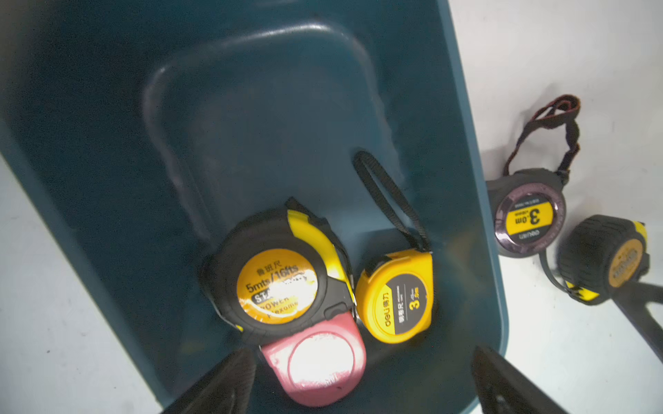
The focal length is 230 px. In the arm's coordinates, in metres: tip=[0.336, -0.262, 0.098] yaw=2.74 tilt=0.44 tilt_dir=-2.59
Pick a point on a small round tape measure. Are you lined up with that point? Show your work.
Small round tape measure: at (275, 279)
Where the gripper would land: (321, 289)
Gap right in the picture ≈ -0.028 m
Gap up in the picture ≈ 0.009 m
Picture right, in the arm's axes = (cos(yaw), sin(yaw)) = (cos(2.74), sin(2.74)) = (-0.920, 0.391)
Picture up, in the arm's axes = (-sin(yaw), cos(yaw)) = (-0.391, -0.920)
Move = gap right × picture right + gap up × picture up = -0.028 × (-0.920, 0.391) + 0.009 × (-0.391, -0.920) = (0.022, -0.019) m
Target = tip + move = (0.336, -0.262) + (0.022, -0.019) = (0.358, -0.281) m
Distance to move = √(0.022² + (-0.019)²) = 0.029 m
Lined up (within 0.02 m)? 0.029 ≥ 0.02, so no
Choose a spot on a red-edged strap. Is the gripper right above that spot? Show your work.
Red-edged strap: at (567, 104)
Where the gripper would land: (321, 289)
Gap right in the picture ≈ 0.207 m
Gap up in the picture ≈ 0.124 m
Picture right, in the arm's axes = (cos(yaw), sin(yaw)) = (cos(2.74), sin(2.74)) = (-0.920, 0.391)
Picture up, in the arm's axes = (-sin(yaw), cos(yaw)) = (-0.391, -0.920)
Move = gap right × picture right + gap up × picture up = 0.207 × (-0.920, 0.391) + 0.124 × (-0.391, -0.920) = (-0.239, -0.033) m
Target = tip + move = (0.336, -0.262) + (-0.239, -0.033) = (0.097, -0.295) m
Distance to move = √((-0.239)² + (-0.033)²) = 0.241 m
Lined up (within 0.02 m)? 0.241 ≥ 0.02, so no
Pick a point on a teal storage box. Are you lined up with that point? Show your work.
Teal storage box: at (183, 112)
Where the gripper would land: (321, 289)
Gap right in the picture ≈ -0.078 m
Gap up in the picture ≈ 0.105 m
Picture right, in the arm's axes = (cos(yaw), sin(yaw)) = (cos(2.74), sin(2.74)) = (-0.920, 0.391)
Picture up, in the arm's axes = (-sin(yaw), cos(yaw)) = (-0.391, -0.920)
Move = gap right × picture right + gap up × picture up = -0.078 × (-0.920, 0.391) + 0.105 × (-0.391, -0.920) = (0.031, -0.127) m
Target = tip + move = (0.336, -0.262) + (0.031, -0.127) = (0.367, -0.389) m
Distance to move = √(0.031² + (-0.127)²) = 0.131 m
Lined up (within 0.02 m)? 0.131 ≥ 0.02, so no
